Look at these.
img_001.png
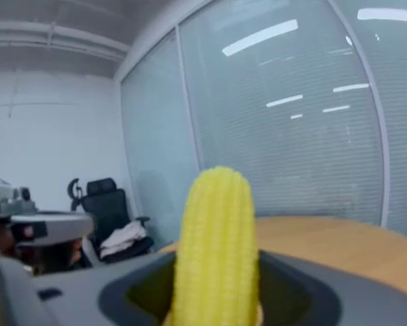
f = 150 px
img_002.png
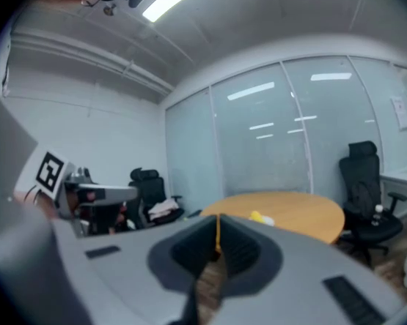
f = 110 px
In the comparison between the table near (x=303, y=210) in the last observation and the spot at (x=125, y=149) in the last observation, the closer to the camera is the table near (x=303, y=210) in the last observation.
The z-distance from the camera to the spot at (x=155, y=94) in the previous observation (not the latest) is 4.2 ft.
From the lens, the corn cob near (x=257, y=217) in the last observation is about 1.7 ft away.
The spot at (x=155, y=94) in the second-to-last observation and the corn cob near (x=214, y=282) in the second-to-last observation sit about 4.9 ft from each other.
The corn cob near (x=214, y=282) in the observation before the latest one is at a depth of 0.2 ft.
